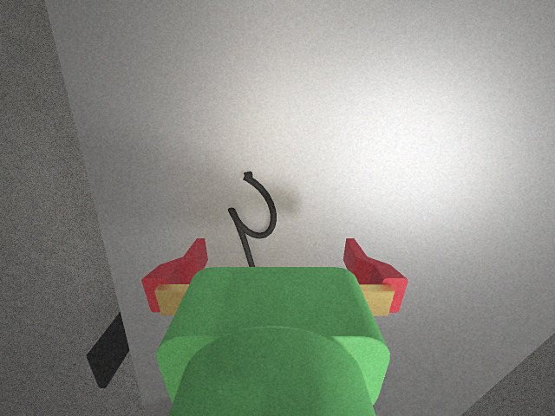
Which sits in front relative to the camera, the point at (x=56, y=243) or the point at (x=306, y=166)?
The point at (x=306, y=166)
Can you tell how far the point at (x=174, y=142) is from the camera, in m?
0.212 m
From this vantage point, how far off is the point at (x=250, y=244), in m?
0.260 m
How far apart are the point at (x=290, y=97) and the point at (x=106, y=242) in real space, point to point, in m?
0.264 m
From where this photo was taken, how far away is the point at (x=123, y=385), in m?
1.653 m
